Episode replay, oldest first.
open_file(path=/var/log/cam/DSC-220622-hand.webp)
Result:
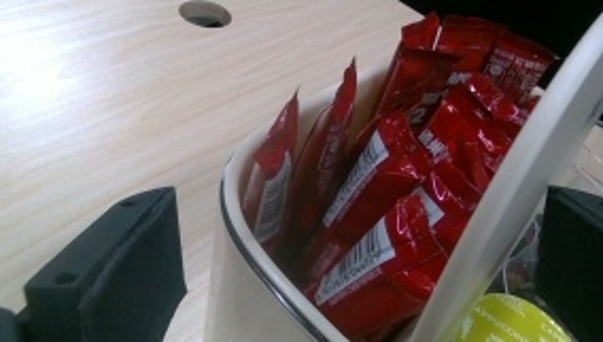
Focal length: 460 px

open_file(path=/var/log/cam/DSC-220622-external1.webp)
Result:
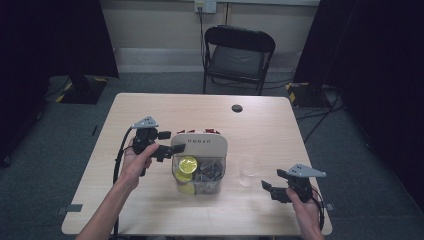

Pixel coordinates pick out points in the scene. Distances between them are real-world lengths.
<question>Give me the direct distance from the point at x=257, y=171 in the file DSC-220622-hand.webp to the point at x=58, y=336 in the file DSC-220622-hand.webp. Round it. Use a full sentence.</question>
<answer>The point at x=257, y=171 in the file DSC-220622-hand.webp and the point at x=58, y=336 in the file DSC-220622-hand.webp are 0.06 meters apart.</answer>
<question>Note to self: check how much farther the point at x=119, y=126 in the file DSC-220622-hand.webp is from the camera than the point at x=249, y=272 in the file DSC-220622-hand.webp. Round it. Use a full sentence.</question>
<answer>The difference in camera distance, the point at x=119, y=126 in the file DSC-220622-hand.webp minus the point at x=249, y=272 in the file DSC-220622-hand.webp, is 0.20 meters.</answer>
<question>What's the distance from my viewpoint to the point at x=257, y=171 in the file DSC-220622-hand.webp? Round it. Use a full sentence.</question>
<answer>Along the camera's viewing axis, the point at x=257, y=171 in the file DSC-220622-hand.webp is 0.11 meters out.</answer>
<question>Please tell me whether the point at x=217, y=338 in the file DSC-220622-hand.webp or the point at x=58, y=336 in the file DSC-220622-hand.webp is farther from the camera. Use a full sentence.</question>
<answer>Between the point at x=58, y=336 in the file DSC-220622-hand.webp and the point at x=217, y=338 in the file DSC-220622-hand.webp, the one that lies farther from the camera is the point at x=217, y=338 in the file DSC-220622-hand.webp.</answer>
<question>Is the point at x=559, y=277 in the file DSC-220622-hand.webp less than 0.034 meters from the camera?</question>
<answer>no</answer>
